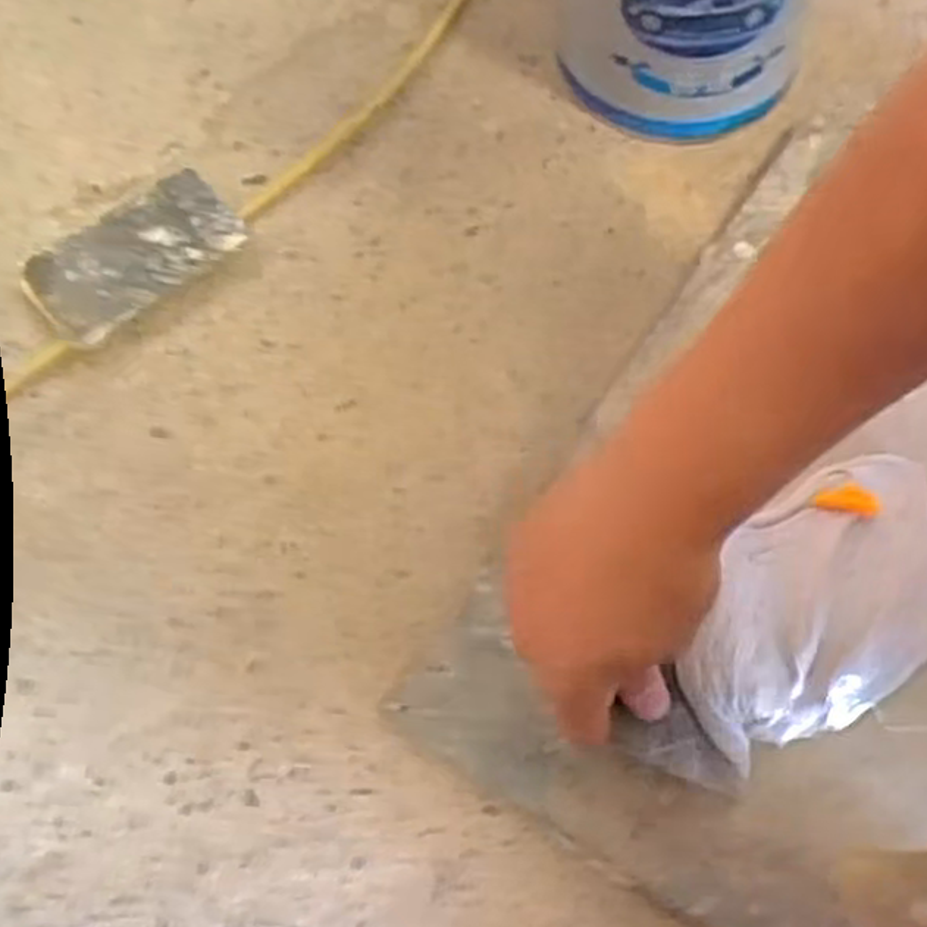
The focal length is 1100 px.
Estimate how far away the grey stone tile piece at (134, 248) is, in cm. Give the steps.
Endpoints: (40, 317), (220, 197)
Actual size ≈ 12.1 cm
Size in pixels = sqrt((220 - 40)^2 + (317 - 197)^2) = 216 px
Depth = focal length * actual size / size in pixels = 1100 * 12.1 / 216 = 61.6 cm
